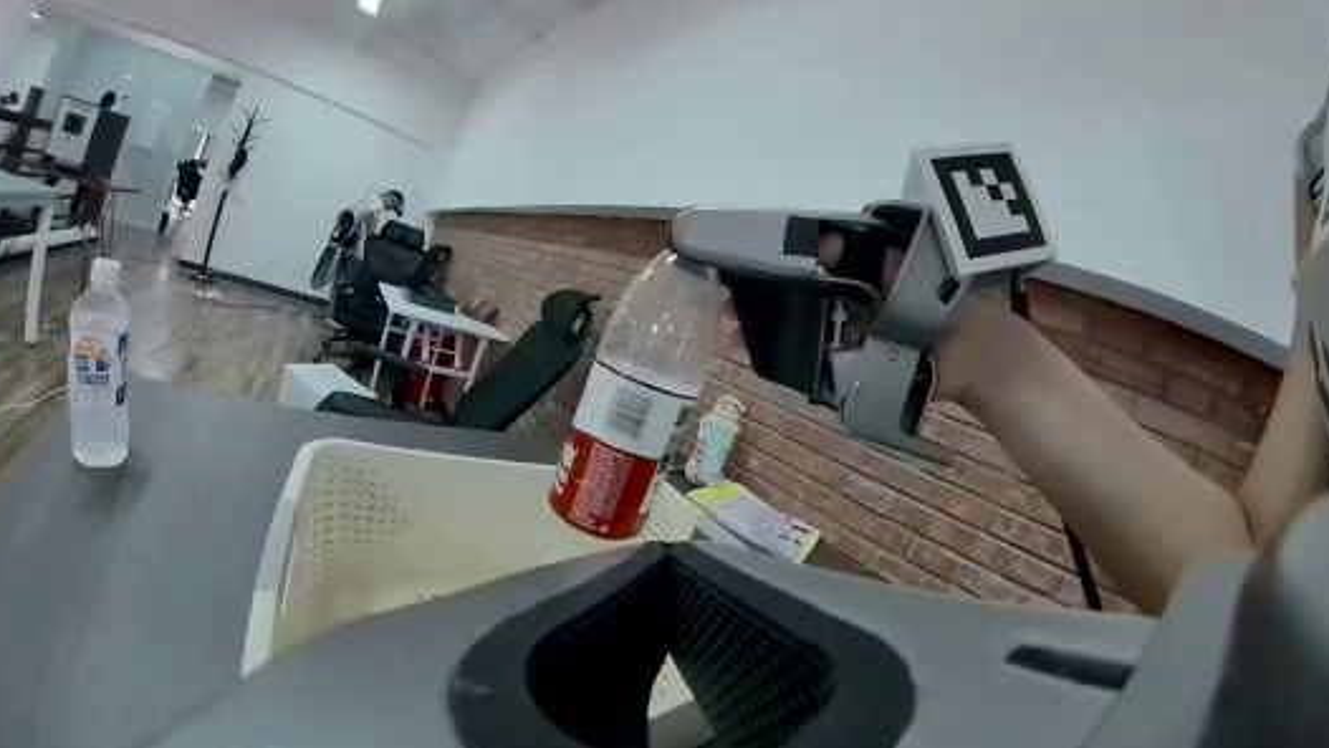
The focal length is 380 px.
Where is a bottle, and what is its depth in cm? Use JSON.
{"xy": [660, 342], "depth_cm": 19.2}
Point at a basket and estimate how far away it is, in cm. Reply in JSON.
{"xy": [372, 529], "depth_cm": 26.8}
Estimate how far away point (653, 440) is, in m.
0.197
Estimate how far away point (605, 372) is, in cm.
19.8
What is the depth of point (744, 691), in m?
0.069
